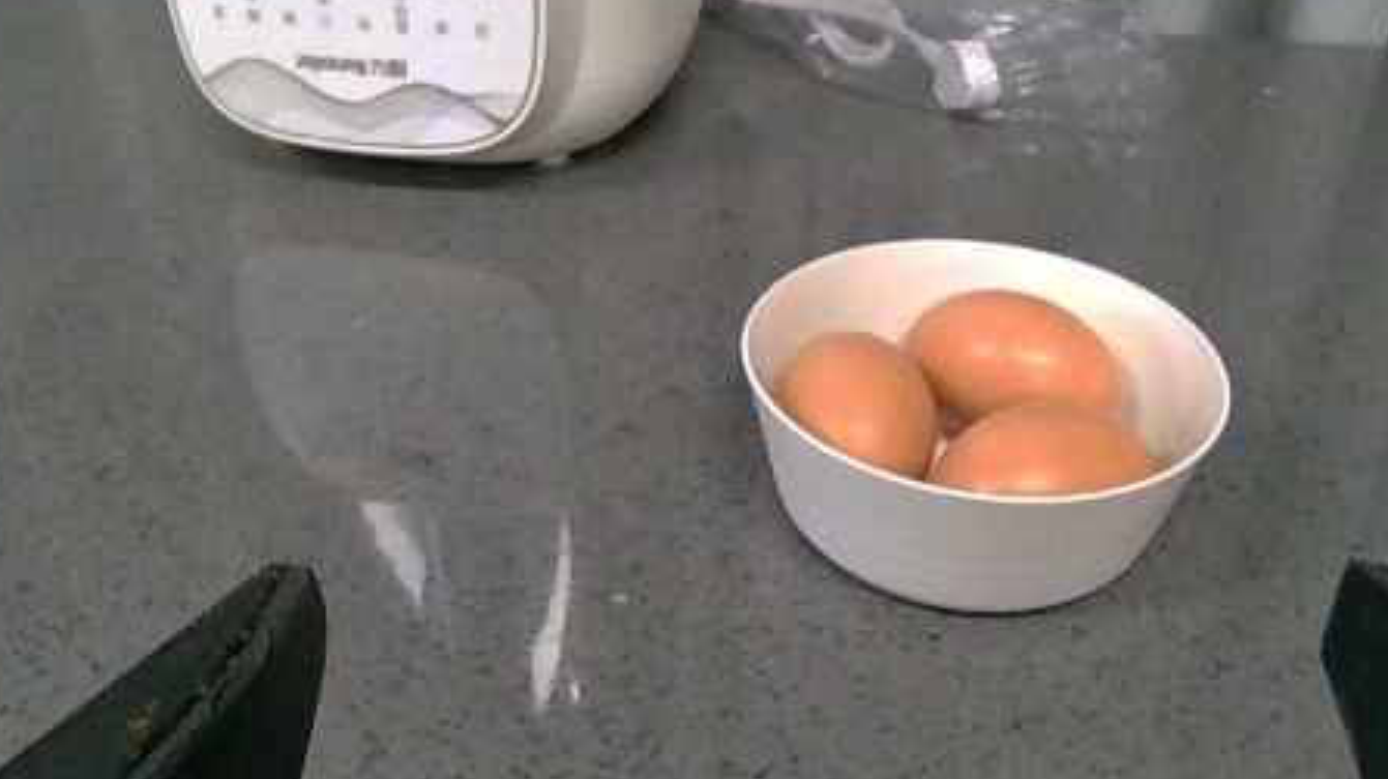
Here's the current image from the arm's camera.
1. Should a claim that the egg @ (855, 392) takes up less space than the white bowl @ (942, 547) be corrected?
no
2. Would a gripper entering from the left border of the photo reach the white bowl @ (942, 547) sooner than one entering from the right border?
no
